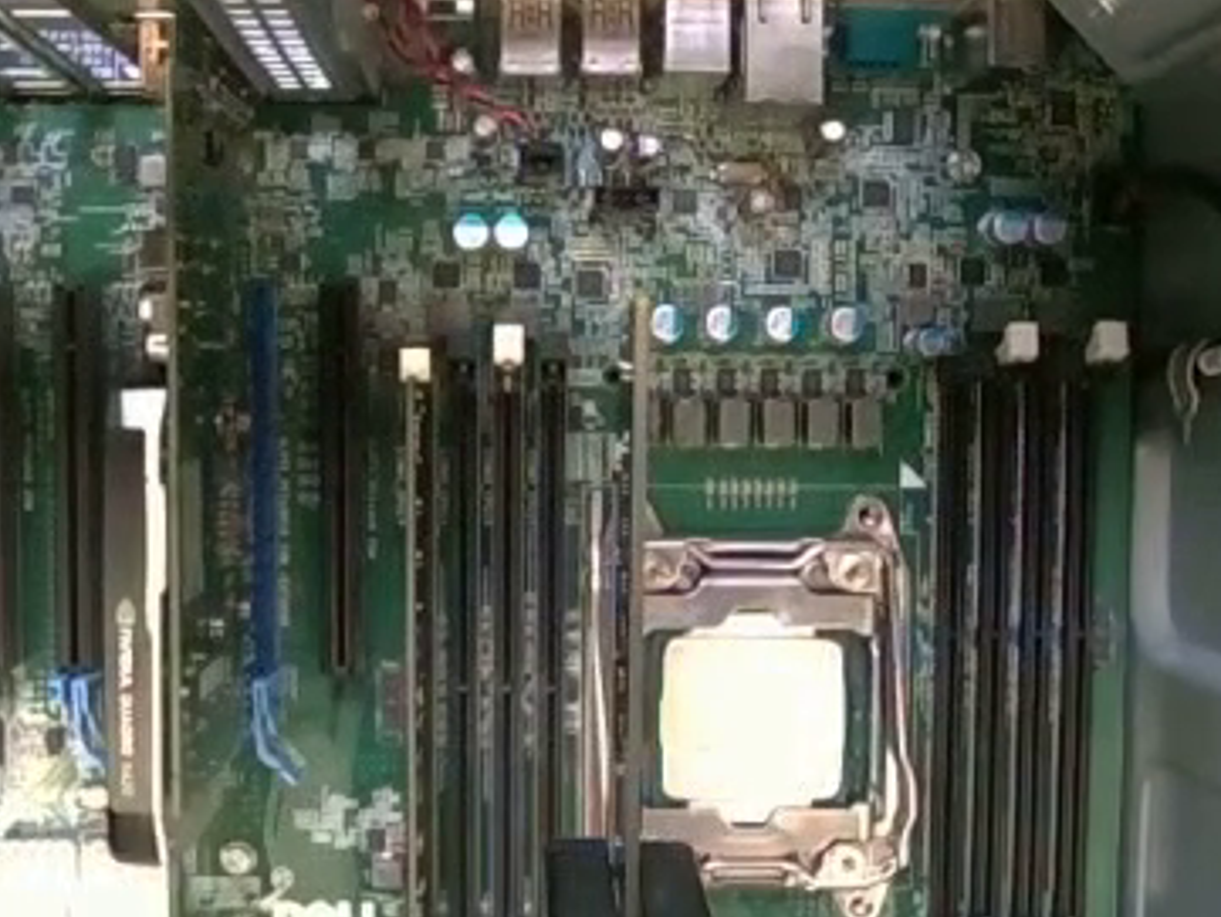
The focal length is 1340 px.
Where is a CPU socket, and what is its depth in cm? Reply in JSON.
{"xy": [772, 641], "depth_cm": 30.9}
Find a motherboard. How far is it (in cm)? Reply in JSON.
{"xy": [306, 509], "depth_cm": 31.3}
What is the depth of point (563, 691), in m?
0.314
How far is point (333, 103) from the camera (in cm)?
31.0
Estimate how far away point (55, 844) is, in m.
0.310
